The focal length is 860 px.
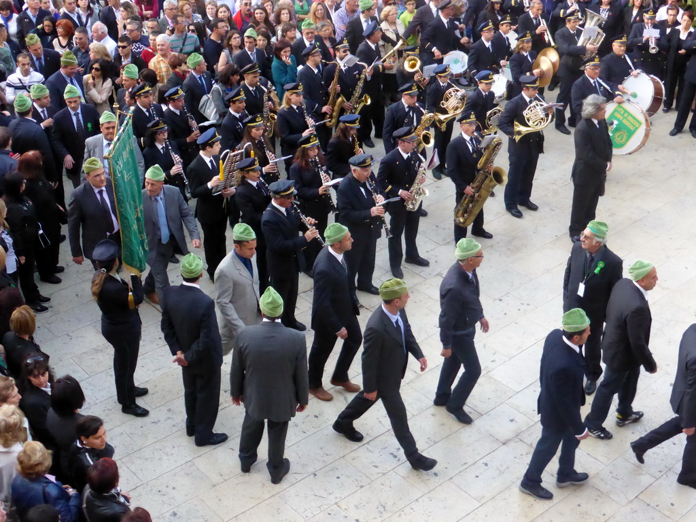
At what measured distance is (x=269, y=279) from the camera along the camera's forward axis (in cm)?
941

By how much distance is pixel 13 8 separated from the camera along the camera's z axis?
13.8 meters

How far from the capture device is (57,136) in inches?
404

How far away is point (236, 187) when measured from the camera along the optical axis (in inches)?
356

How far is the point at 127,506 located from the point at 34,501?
0.58m

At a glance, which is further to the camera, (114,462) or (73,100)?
(73,100)

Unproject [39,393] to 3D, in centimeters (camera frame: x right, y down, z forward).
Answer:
(-226, 97, 628)

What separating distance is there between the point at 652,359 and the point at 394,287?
2188 mm

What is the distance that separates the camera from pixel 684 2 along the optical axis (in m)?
14.0

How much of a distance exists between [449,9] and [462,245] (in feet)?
24.4

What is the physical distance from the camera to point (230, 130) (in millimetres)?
10281

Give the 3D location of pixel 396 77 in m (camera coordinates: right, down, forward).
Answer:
(0.74, -2.79, 13.09)

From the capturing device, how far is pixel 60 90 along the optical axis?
35.8 feet

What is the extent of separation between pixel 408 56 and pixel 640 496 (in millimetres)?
7675

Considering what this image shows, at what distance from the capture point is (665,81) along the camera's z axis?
13789 mm

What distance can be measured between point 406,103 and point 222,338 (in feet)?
14.8

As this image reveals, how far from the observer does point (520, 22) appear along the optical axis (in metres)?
13.7

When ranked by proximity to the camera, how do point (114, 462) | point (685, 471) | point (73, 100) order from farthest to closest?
point (73, 100) → point (685, 471) → point (114, 462)

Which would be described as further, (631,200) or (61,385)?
(631,200)

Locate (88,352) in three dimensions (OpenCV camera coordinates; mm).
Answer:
(-2622, 924, 8680)

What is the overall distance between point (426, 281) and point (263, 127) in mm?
2617

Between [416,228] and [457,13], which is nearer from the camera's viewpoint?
[416,228]

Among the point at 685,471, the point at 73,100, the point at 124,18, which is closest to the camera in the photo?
the point at 685,471
